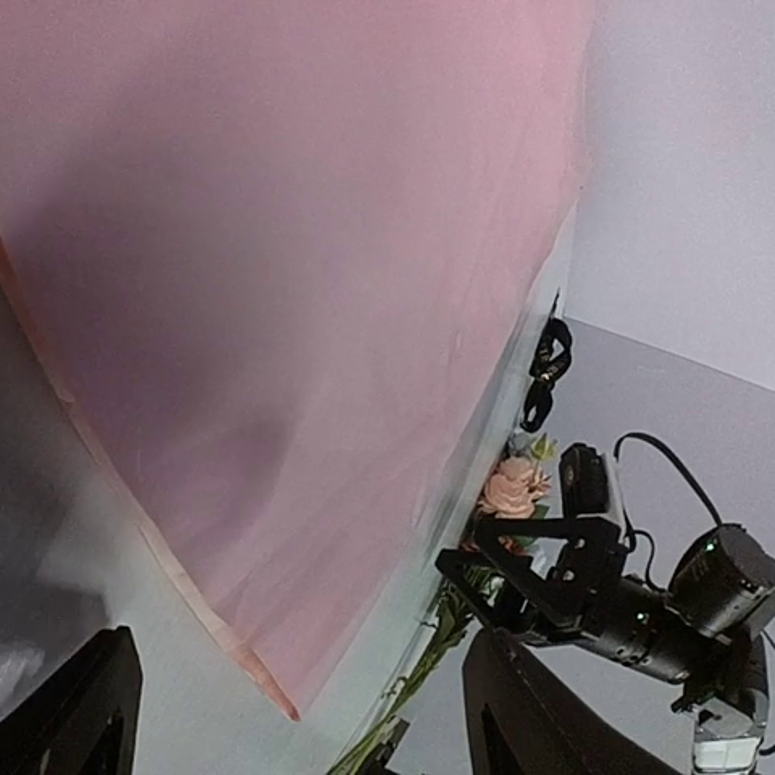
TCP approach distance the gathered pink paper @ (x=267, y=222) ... 4.1 cm
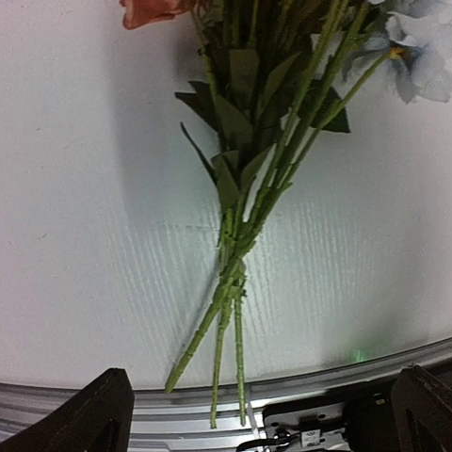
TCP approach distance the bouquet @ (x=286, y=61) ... 8.3 cm
